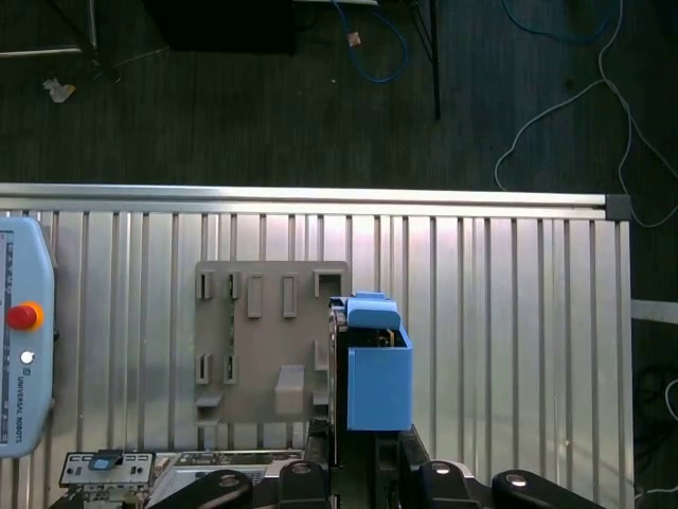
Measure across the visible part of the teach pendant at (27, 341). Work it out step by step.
Physical size ≈ 29.0 cm
Endpoints: (27, 217), (27, 454)
Size in pixels = 454 − 217 = 237 px
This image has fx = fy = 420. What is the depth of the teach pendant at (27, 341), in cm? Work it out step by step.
Depth = focal length × physical size / size in pixels = 420 × 29.0 / 237 = 51.4 cm
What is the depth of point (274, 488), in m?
0.103
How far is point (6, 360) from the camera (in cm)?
50.8
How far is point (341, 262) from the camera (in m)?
0.579
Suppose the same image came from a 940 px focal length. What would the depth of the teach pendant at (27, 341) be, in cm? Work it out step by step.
Depth = focal length × physical size / size in pixels = 940 × 29.0 / 237 = 115.0 cm
